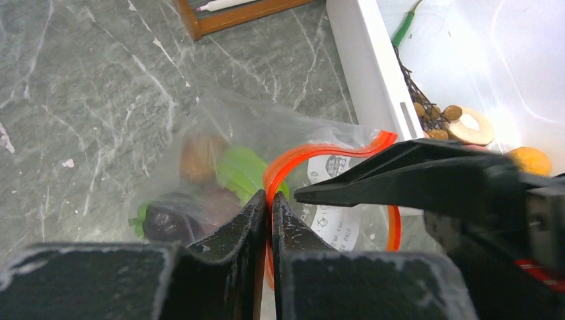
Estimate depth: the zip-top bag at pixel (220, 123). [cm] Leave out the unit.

39.6

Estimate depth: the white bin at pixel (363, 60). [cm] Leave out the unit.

36.1

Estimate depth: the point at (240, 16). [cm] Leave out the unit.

43.3

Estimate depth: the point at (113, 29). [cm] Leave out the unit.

41.6

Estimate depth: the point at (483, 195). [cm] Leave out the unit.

9.6

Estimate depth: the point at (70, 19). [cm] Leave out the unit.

41.0

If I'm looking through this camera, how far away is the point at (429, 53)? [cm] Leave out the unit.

48.9

